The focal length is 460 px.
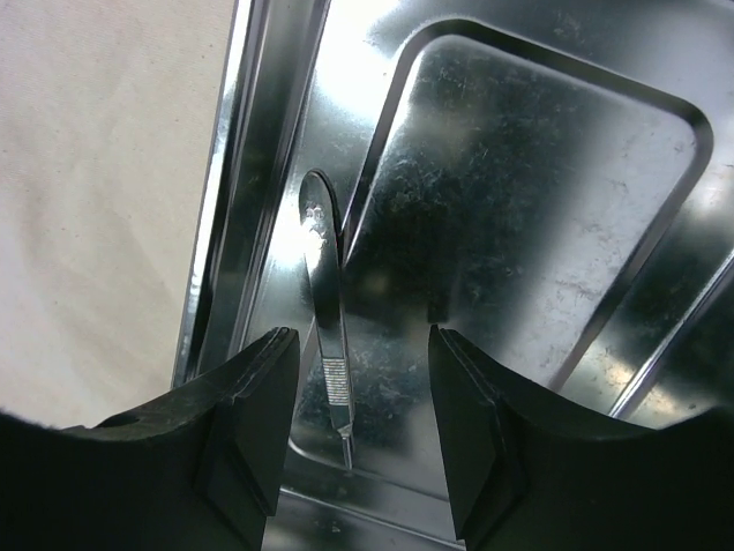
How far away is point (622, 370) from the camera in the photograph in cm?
16.4

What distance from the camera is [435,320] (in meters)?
0.162

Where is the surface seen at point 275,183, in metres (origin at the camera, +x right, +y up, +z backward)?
(-0.029, 0.030, -0.145)

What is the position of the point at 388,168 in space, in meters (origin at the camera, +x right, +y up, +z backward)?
(0.007, 0.033, -0.142)

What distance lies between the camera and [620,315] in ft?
0.509

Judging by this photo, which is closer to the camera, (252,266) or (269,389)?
(269,389)

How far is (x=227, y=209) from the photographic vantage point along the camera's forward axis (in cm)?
10.9

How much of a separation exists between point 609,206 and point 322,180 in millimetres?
90

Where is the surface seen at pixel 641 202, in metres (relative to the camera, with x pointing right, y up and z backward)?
(0.084, 0.022, -0.139)

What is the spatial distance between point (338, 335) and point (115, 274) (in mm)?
84

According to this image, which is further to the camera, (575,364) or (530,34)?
(575,364)

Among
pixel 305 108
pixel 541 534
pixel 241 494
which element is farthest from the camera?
pixel 305 108

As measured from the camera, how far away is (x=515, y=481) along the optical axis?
64 millimetres

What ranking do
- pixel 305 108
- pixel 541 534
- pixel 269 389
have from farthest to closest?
1. pixel 305 108
2. pixel 269 389
3. pixel 541 534

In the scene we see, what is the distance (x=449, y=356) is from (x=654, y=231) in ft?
0.273

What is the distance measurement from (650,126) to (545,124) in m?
0.030

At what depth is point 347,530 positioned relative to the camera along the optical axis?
0.201 meters

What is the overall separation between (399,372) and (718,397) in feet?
0.372

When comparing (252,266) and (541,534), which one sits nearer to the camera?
(541,534)

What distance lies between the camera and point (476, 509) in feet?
0.285

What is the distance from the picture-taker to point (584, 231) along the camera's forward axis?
14.4 cm

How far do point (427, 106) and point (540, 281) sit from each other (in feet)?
0.223

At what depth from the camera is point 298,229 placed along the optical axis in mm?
153
